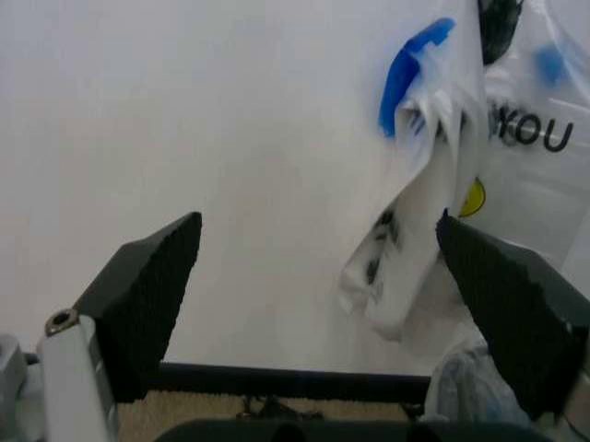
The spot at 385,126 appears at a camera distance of 0.433 m.
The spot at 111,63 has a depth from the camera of 0.400 m.
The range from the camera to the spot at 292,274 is 0.517 m.
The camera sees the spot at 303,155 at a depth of 0.453 m.
